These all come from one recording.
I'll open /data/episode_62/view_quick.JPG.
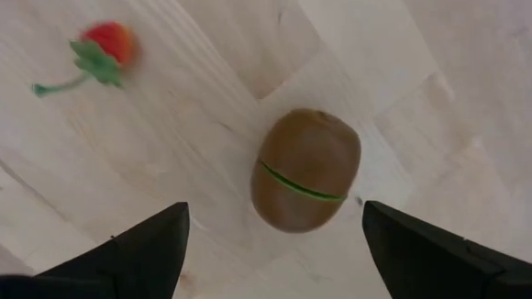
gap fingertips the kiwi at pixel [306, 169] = 5 cm
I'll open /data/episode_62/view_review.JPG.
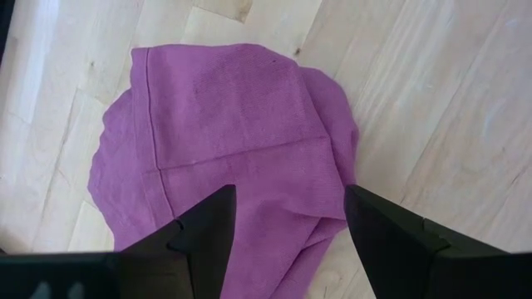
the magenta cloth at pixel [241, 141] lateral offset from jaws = 3 cm to the left
